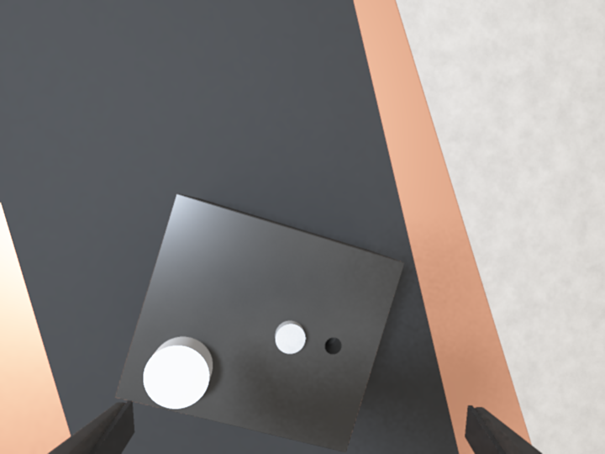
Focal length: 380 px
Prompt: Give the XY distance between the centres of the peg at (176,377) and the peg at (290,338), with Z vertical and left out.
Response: 6.3cm.

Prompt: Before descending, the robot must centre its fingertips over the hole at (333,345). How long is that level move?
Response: 3.1cm.

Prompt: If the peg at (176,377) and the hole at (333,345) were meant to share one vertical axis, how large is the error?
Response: 8.8cm.

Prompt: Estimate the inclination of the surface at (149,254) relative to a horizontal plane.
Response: 0 degrees.

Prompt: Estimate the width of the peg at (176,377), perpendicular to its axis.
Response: 3.4cm.

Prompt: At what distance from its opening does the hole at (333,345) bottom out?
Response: 1.7cm.

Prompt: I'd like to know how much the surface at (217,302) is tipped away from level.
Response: 0 degrees.

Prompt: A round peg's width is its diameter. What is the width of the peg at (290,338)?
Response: 1.7cm.

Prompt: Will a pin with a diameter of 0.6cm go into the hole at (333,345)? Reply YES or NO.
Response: YES.

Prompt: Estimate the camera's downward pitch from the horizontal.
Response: 84 degrees.

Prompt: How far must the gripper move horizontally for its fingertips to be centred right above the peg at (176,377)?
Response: 6.1cm.

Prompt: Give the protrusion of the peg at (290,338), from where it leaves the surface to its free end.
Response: 0.7cm.

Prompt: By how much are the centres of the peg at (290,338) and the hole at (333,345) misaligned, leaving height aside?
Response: 2.7cm.

